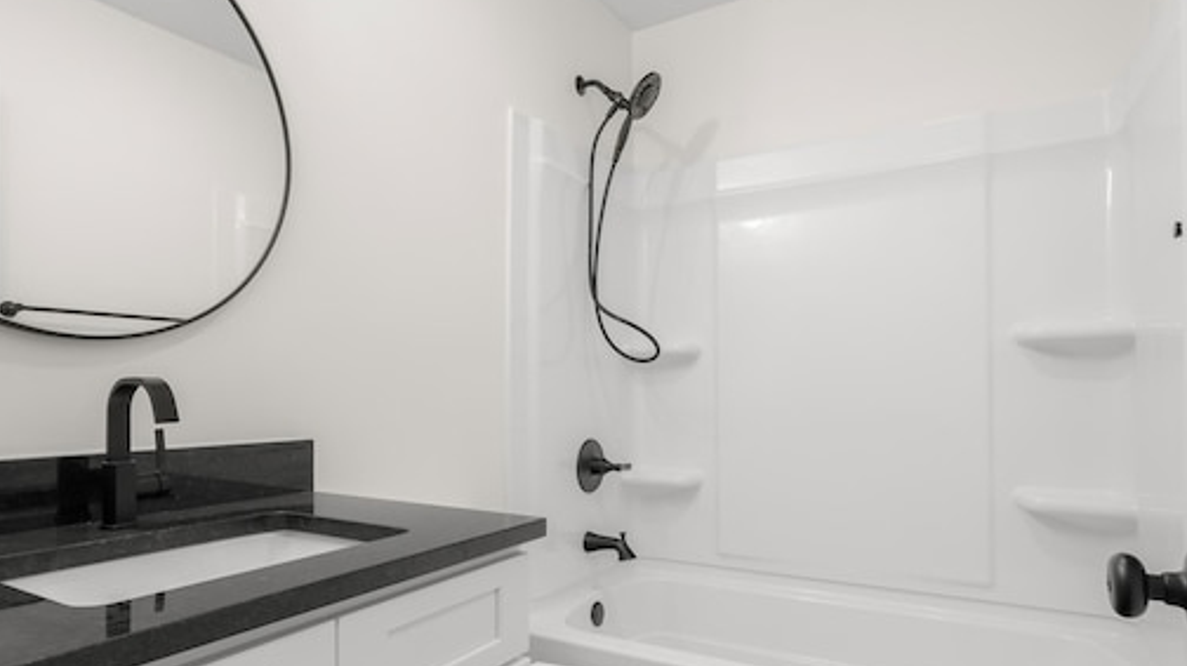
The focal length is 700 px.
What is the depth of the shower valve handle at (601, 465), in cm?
230.1
